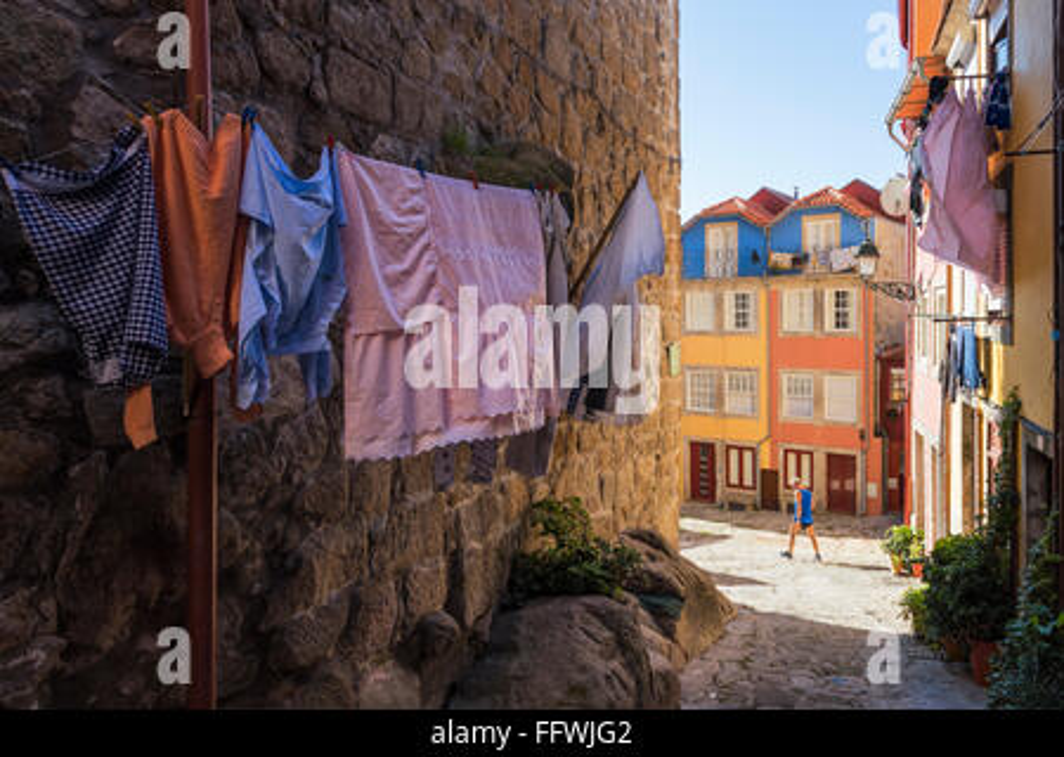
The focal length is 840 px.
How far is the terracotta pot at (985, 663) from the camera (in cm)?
662.5
